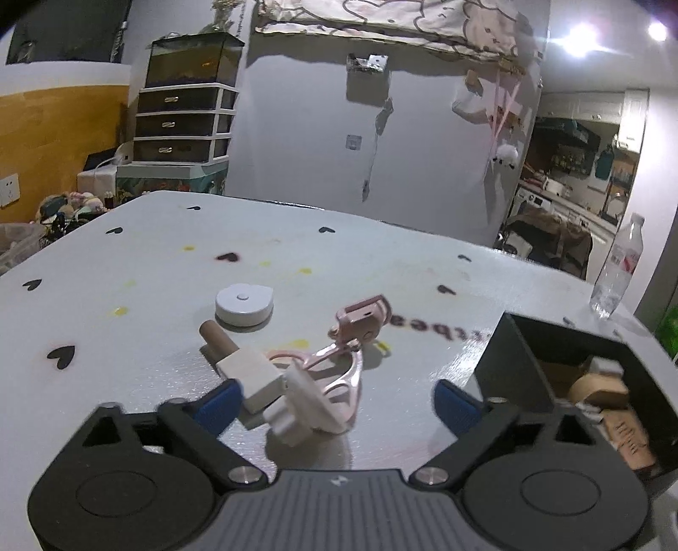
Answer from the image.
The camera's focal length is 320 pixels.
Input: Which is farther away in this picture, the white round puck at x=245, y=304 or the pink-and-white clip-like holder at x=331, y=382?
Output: The white round puck is the more distant one.
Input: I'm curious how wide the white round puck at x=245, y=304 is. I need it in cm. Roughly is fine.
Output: Best guess: 5 cm.
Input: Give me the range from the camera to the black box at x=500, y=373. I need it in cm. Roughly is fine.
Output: Roughly 23 cm from the viewpoint.
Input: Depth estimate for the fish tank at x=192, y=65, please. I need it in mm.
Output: About 734 mm from the camera.
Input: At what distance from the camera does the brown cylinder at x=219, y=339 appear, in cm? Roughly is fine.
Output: About 22 cm.
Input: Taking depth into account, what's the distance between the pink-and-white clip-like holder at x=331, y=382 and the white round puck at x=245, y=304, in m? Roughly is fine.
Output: Roughly 0.10 m in a straight line.
